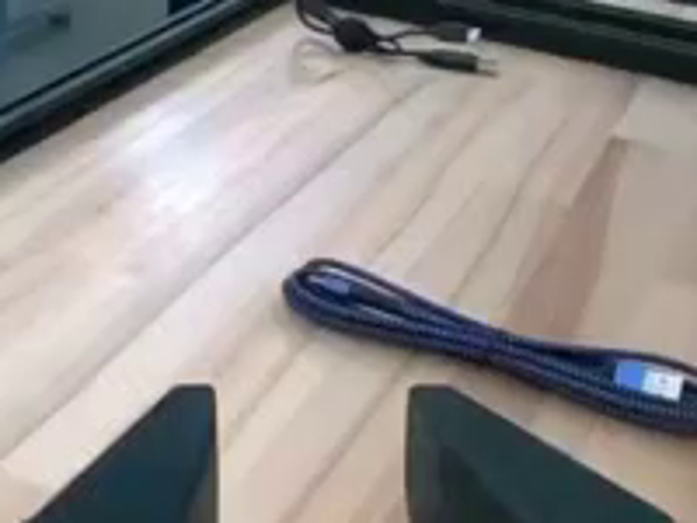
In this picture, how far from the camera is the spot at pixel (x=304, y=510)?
13.6 inches.
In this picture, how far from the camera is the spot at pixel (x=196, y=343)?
16.5 inches.
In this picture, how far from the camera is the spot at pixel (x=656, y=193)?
23.1 inches.
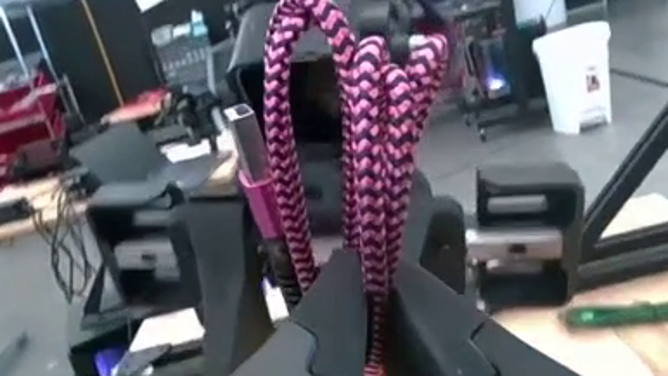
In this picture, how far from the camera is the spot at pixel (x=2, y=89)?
169.3 inches.
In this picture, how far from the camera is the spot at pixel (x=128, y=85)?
183.6 inches.
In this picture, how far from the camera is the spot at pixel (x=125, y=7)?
178.6 inches.
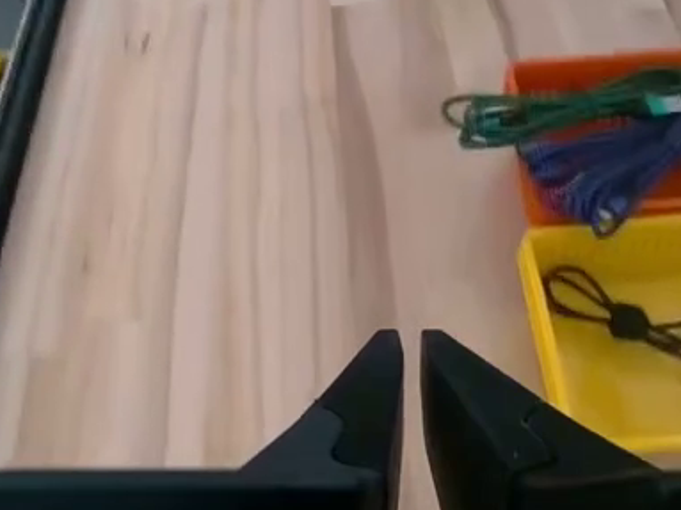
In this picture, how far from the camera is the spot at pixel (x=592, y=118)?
13.0 inches.
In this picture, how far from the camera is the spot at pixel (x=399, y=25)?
19.2 inches.
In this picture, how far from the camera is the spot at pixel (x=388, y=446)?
2.6 inches.
